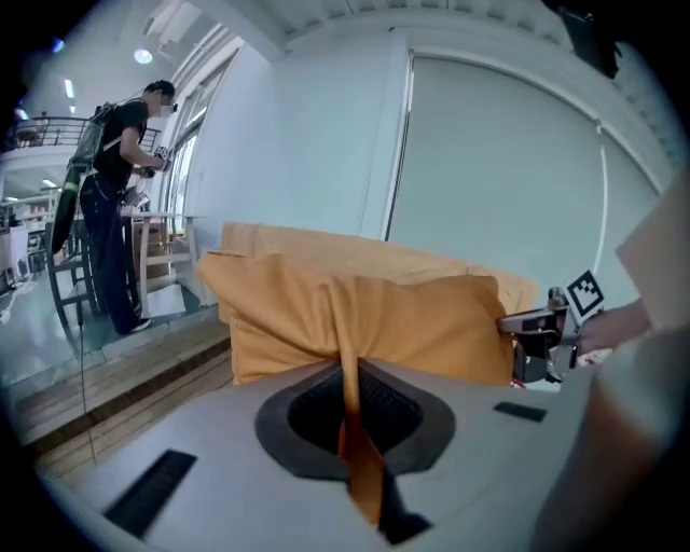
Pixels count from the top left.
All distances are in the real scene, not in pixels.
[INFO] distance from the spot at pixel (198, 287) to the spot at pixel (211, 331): 456 mm.
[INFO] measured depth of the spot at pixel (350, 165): 765 mm.
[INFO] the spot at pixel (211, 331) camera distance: 1012 mm.
